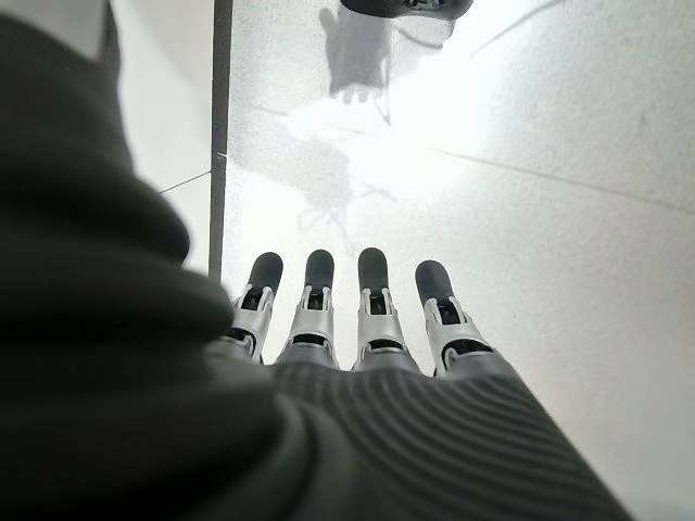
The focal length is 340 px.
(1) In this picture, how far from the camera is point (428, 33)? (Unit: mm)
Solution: It's 471 millimetres away.
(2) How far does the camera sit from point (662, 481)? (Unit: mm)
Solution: Maybe 700 millimetres.
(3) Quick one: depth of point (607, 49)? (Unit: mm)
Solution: Depth: 445 millimetres.
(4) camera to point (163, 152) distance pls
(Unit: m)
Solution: Approximately 0.420 metres.
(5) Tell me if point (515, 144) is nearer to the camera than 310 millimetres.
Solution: no
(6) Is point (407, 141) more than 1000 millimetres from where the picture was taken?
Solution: no
